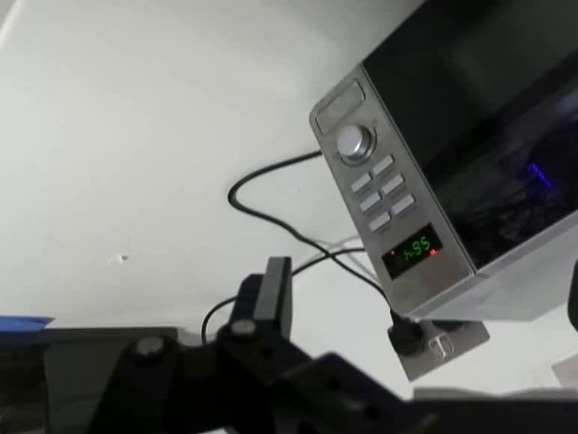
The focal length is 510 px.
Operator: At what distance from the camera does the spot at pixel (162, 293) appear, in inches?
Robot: roughly 31.9 in
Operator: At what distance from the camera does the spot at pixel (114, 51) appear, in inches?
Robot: roughly 16.7 in
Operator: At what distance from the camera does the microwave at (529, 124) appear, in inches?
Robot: roughly 14.5 in
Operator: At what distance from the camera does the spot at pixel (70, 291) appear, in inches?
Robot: roughly 28.3 in
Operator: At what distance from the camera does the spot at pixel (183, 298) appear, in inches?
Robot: roughly 33.3 in
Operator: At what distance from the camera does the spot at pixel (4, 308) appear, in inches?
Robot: roughly 27.7 in
